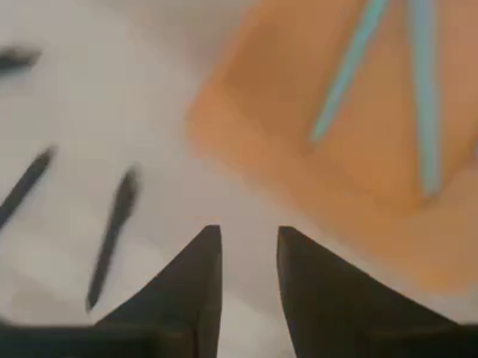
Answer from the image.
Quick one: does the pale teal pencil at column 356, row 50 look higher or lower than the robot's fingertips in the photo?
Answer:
Higher
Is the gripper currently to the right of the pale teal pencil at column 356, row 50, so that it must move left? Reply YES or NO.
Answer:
NO
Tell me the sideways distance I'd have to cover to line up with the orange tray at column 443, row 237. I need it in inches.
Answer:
Right by 5.9 in
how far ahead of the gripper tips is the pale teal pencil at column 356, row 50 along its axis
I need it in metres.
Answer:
0.141 m
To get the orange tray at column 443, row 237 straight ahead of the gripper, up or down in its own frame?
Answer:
Down
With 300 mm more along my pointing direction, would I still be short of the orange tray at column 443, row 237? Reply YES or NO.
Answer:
NO
